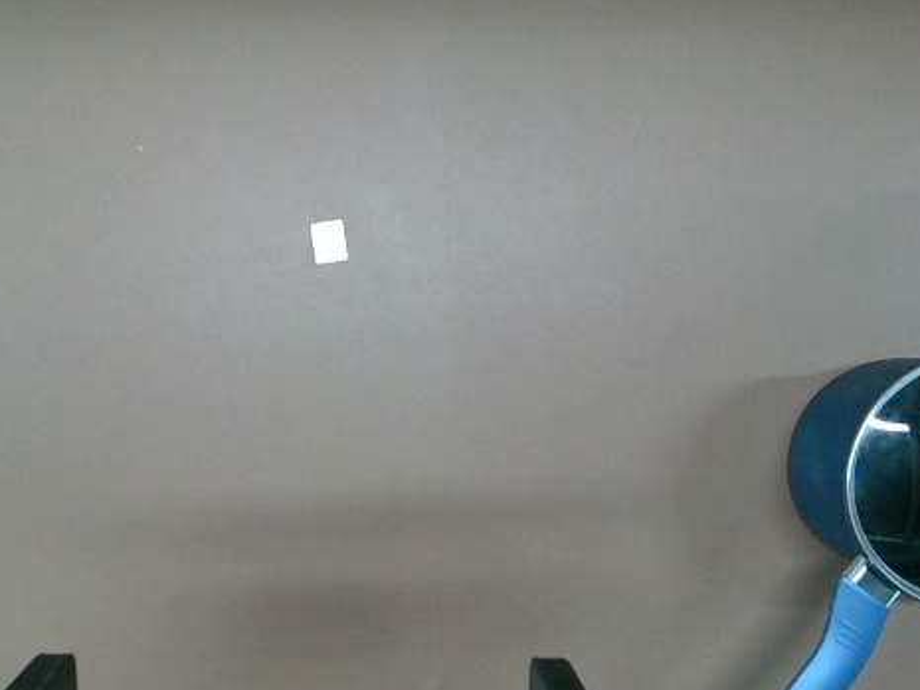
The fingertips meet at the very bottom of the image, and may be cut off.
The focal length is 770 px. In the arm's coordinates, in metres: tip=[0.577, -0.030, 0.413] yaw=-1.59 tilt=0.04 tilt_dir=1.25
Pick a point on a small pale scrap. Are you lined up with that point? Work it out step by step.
Small pale scrap: pixel (331, 242)
Going straight down, the gripper lands at: (364, 422)
Gap right in the picture: about -0.024 m
Gap up in the picture: about 0.136 m
Picture right, in the arm's axes = (cos(yaw), sin(yaw)) = (cos(-1.59), sin(-1.59)) = (-0.019, -1.000)
Picture up, in the arm's axes = (-sin(yaw), cos(yaw)) = (1.000, -0.019)
Move = gap right * picture right + gap up * picture up = -0.024 * (-0.019, -1.000) + 0.136 * (1.000, -0.019) = (0.136, 0.021) m
New position = tip + move = (0.577, -0.030) + (0.136, 0.021) = (0.713, -0.009) m
Distance to move = sqrt(0.136^2 + 0.021^2) = 0.138 m
Lined up (within 0.02 m)? 0.138 >= 0.02, so no
